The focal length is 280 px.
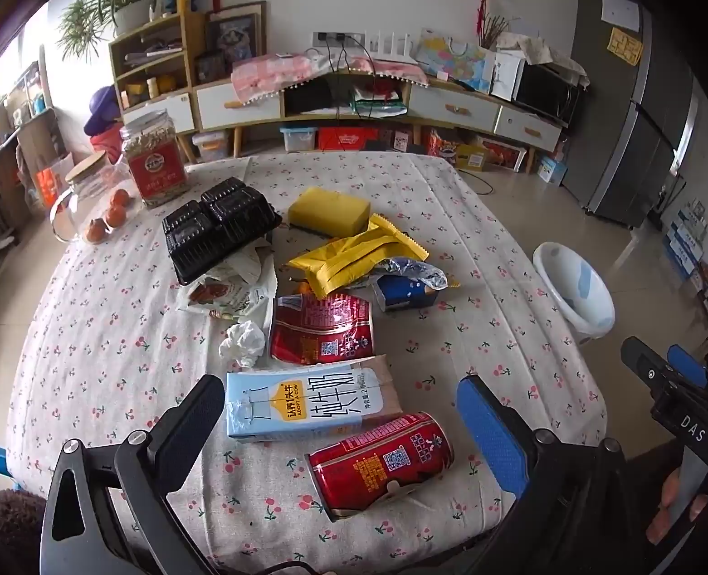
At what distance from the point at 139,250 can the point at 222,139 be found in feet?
3.280

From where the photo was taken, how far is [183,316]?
236 mm

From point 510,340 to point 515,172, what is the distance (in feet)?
5.257

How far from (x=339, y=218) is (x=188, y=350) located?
21.0 cm

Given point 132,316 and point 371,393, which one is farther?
point 132,316

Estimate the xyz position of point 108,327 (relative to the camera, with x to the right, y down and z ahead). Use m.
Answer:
(-0.273, 0.042, 0.217)

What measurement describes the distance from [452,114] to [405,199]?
3.469ft

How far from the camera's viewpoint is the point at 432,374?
226 mm

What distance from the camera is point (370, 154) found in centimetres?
49.0

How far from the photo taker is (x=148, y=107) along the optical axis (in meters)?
0.765

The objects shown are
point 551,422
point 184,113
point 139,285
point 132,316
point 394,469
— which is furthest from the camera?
point 184,113

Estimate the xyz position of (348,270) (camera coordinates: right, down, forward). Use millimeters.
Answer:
(-5, -15, 236)

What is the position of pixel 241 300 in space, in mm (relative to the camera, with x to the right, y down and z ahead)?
(-109, 12, 253)

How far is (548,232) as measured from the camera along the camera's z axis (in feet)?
3.345

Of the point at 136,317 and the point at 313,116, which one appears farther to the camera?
the point at 313,116

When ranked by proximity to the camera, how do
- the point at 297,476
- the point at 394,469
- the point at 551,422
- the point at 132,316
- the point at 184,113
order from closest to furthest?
the point at 394,469 → the point at 297,476 → the point at 551,422 → the point at 132,316 → the point at 184,113

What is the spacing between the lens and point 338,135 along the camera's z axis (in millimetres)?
1168

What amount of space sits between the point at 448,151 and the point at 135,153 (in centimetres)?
128.1

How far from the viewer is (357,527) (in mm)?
141

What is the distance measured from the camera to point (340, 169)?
445 mm

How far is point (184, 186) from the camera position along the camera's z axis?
375 mm

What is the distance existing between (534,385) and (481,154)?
53.03 inches

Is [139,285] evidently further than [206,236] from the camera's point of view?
Yes
